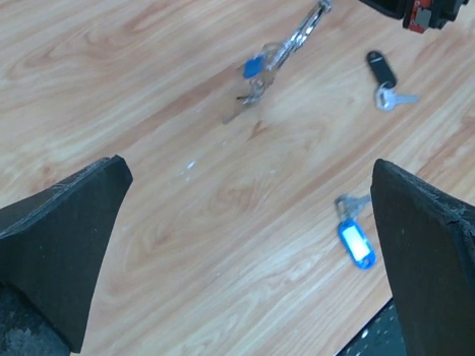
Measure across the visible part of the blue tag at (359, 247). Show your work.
Real size ≈ 4.8 cm
Edges: (344, 222), (370, 266)
Size in the image = √((370 - 344)² + (266 - 222)²) = 51 px
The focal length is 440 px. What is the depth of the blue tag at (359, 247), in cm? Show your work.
Distance from the camera = focal length · real size / size in the image = 440 · 4.8 / 51 = 41.4 cm
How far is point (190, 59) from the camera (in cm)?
44.5
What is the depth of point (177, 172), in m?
0.405
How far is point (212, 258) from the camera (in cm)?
38.7
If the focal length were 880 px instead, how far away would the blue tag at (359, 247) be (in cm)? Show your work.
Distance from the camera = focal length · real size / size in the image = 880 · 4.8 / 51 = 82.8 cm
